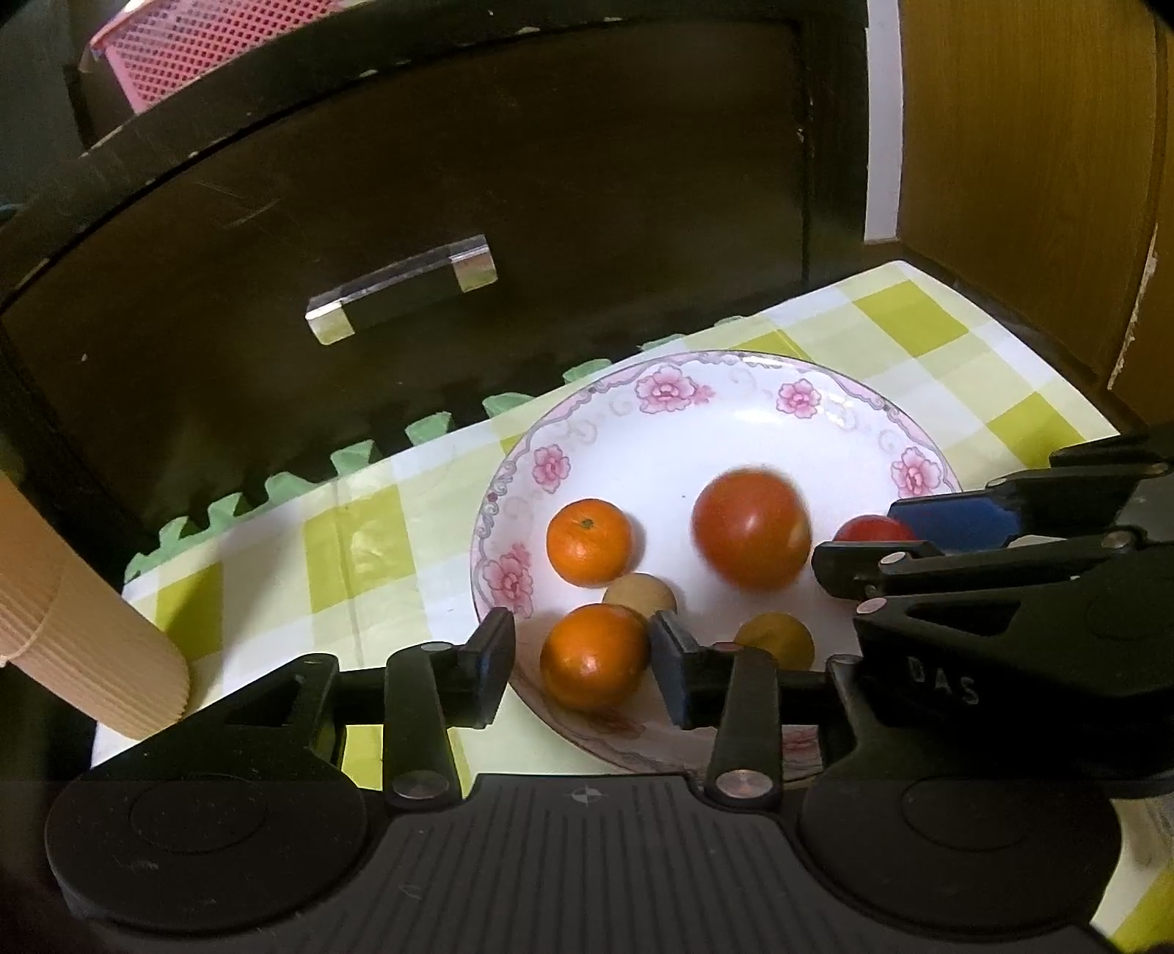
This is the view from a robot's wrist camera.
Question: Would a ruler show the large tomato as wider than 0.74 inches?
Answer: Yes.

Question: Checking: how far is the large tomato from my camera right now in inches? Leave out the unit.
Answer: 6.8

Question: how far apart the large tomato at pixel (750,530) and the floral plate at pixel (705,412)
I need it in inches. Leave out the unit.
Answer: 3.4

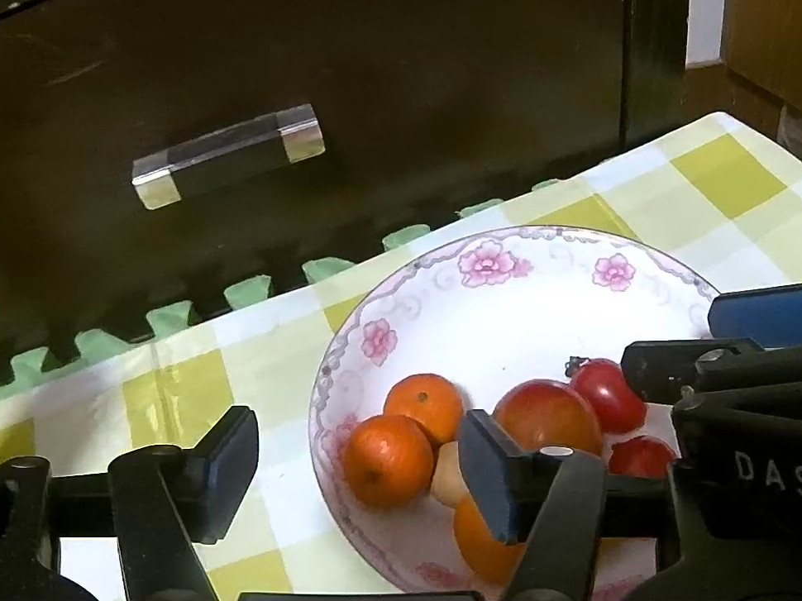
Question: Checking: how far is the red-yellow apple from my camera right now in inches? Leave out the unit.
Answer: 8.1

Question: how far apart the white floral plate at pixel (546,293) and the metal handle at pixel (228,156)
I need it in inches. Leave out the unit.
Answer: 6.4

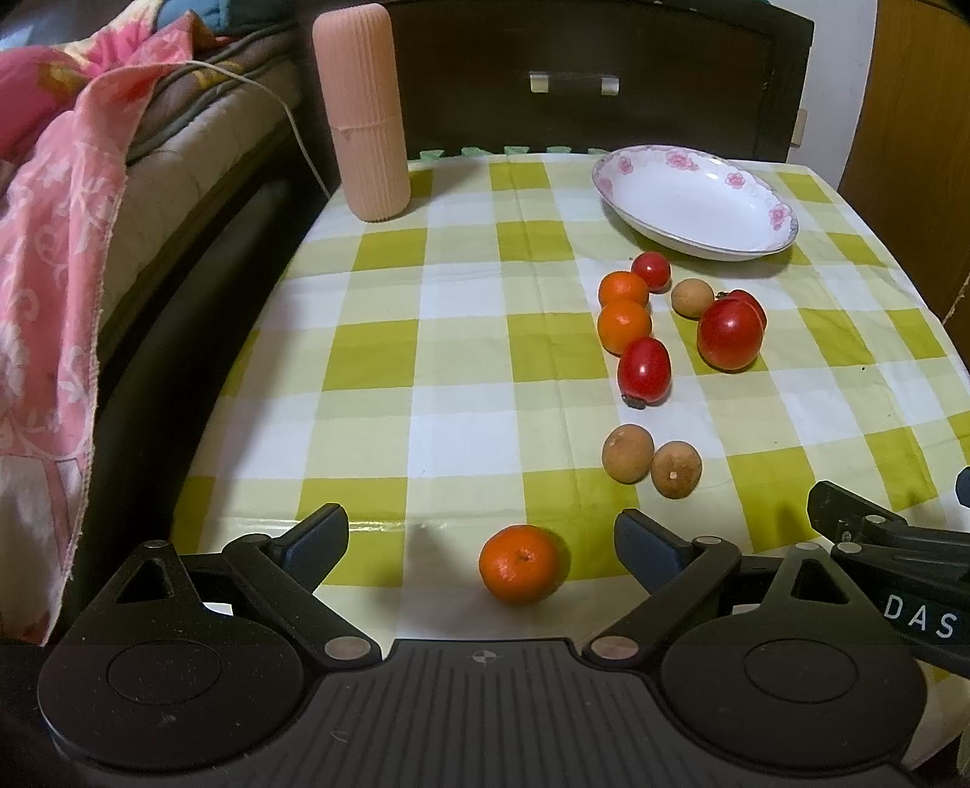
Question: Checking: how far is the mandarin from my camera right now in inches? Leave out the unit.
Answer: 6.7

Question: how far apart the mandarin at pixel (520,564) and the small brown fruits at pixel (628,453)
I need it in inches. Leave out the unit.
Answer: 3.0

